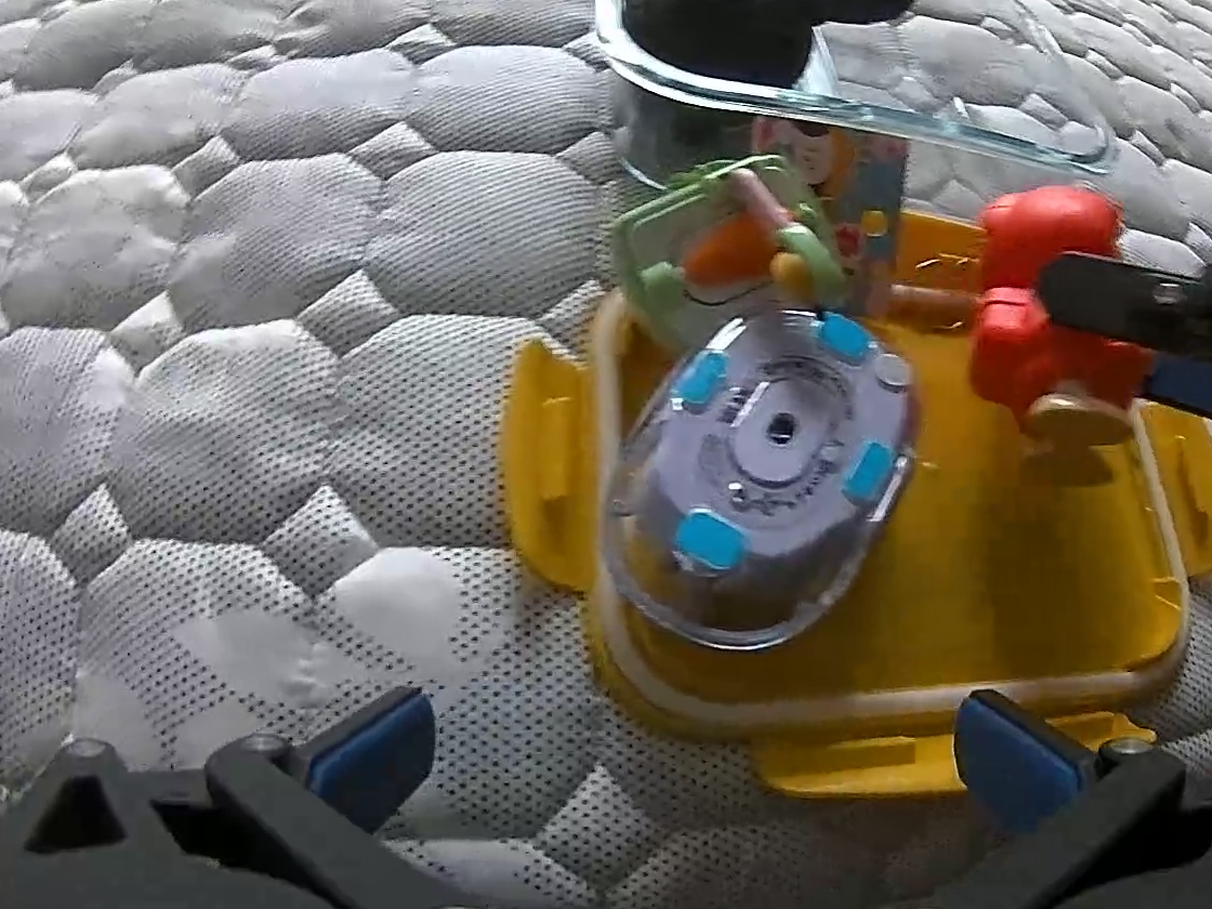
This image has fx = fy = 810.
Input: If the arm must stay on the far side of the yellow snap-lock lid from the green toy, which side of the yellow snap-lock lid should it be on, right or left?
Output: Right
Input: In a mirror-image copy of this photo, is the yellow snap-lock lid to the right or left of the green toy?
Output: Left
Input: Which side, right or left, should the arm veer to avoid clipping the picture card seen at x=865, y=200?
Output: Left
